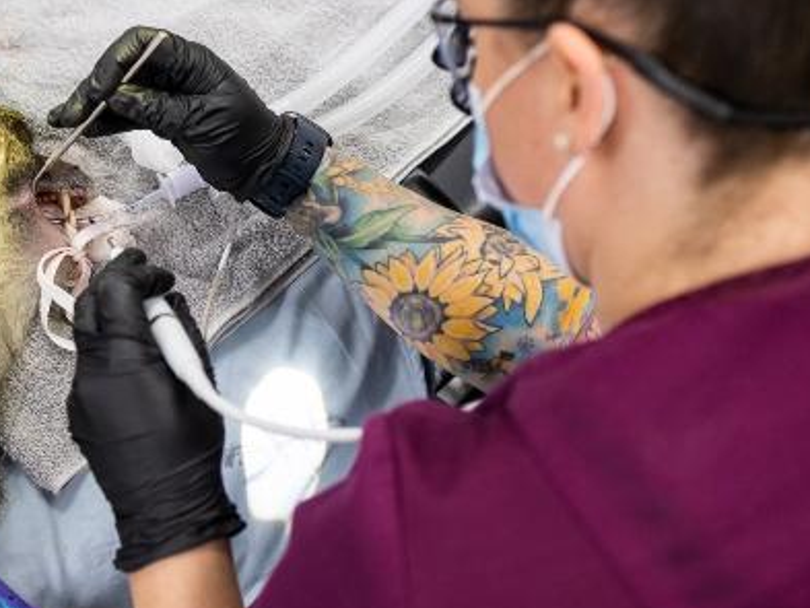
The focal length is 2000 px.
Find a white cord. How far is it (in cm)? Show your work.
Location: (205, 386)
Edge pixels: (143, 306), (355, 442)
Size in the image = sqrt((355 - 143)^2 + (442 - 306)^2) = 252 px
Actual size: about 14.1 cm
Depth = focal length * actual size / size in the image = 2000 * 14.1 / 252 = 111.9 cm
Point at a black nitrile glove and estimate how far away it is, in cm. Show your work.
Location: (147, 419)
Edge pixels: (110, 266), (176, 551)
Size in the image = sqrt((176 - 110)^2 + (551 - 266)^2) = 293 px
Actual size: about 16.3 cm
Depth = focal length * actual size / size in the image = 2000 * 16.3 / 293 = 111.3 cm
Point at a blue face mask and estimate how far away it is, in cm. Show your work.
Location: (493, 186)
Edge pixels: (501, 75), (563, 271)
Size in the image = sqrt((563 - 501)^2 + (271 - 75)^2) = 206 px
Actual size: about 10.5 cm
Depth = focal length * actual size / size in the image = 2000 * 10.5 / 206 = 101.9 cm
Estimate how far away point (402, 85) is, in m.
1.365
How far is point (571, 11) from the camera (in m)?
0.893
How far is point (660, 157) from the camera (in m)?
0.903
